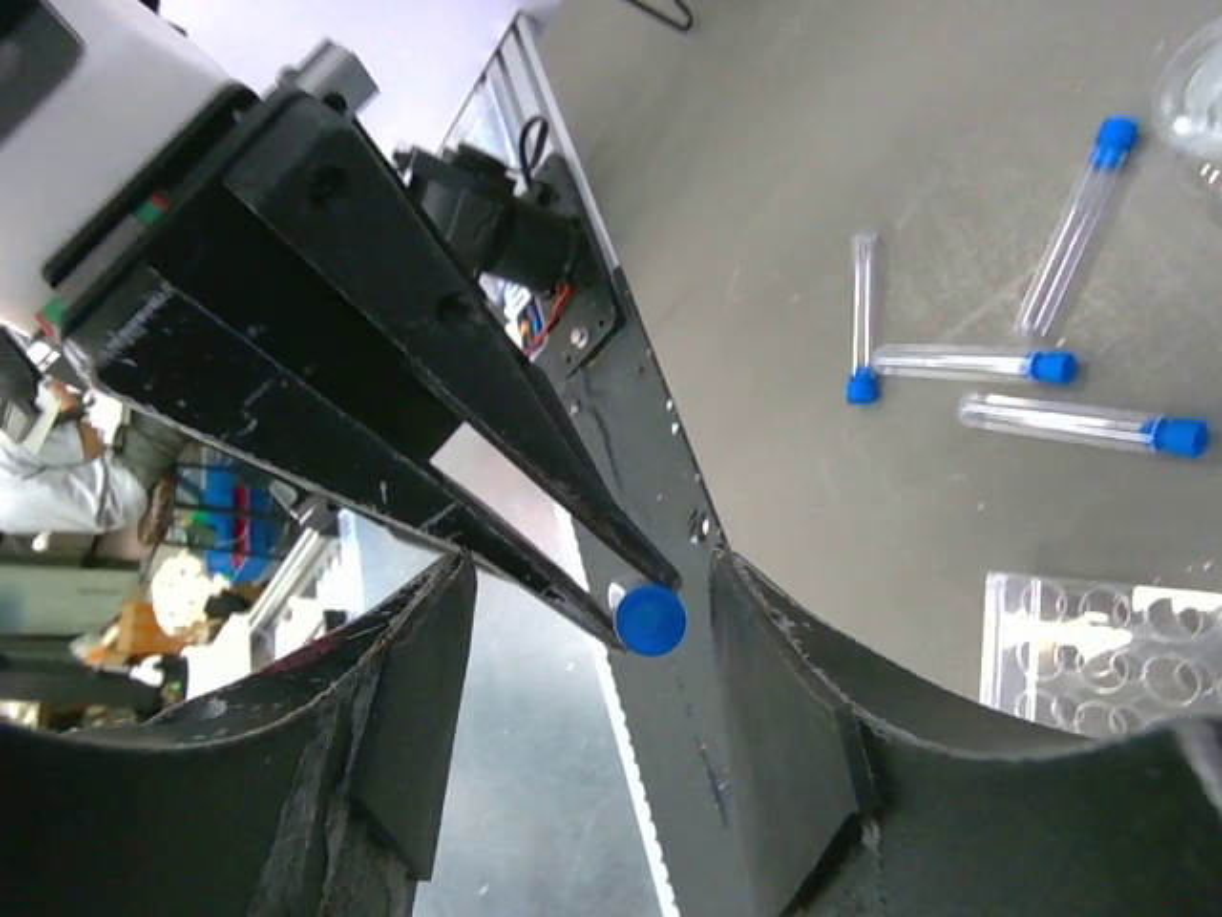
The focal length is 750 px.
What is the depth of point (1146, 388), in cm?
27.3
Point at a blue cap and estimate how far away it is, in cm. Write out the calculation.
Position in the image: (652, 619)
Endpoints: (615, 620), (686, 620)
Apparent size = 686 − 615 = 71 px
True size ≈ 1.3 cm
Distance = focal length × true size / apparent size = 750 × 1.3 / 71 = 13.7 cm
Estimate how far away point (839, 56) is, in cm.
40.9
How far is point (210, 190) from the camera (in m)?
0.125
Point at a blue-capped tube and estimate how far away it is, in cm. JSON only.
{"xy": [1117, 132], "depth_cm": 28.4}
